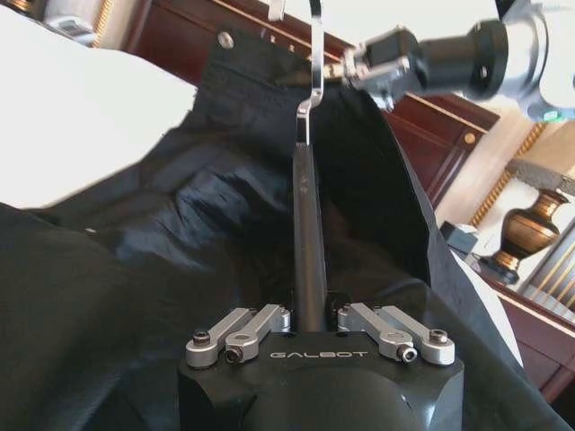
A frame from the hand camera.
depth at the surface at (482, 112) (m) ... 1.6
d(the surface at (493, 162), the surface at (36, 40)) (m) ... 1.8
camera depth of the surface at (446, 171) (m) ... 1.7
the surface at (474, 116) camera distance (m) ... 1.6
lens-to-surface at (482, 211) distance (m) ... 1.7
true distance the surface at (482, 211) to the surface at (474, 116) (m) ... 0.5
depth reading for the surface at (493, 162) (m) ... 1.7
